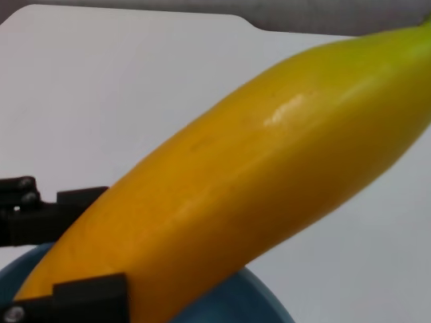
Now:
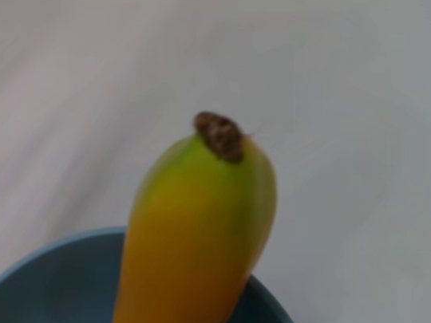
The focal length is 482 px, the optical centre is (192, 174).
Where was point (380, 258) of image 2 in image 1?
out of view
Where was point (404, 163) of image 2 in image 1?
out of view
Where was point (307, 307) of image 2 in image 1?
out of view
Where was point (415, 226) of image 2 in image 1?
out of view
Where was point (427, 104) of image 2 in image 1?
out of view
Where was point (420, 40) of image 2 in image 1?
out of view
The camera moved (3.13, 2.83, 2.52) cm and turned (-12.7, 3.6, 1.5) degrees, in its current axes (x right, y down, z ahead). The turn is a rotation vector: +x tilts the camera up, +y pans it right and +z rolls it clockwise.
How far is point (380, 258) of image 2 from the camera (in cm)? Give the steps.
Match in image 1: out of view, so can't triangulate
Estimated depth ≈ 25.1 cm
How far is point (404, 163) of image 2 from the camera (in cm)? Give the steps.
Match in image 1: out of view, so can't triangulate
Estimated depth ≈ 27.1 cm
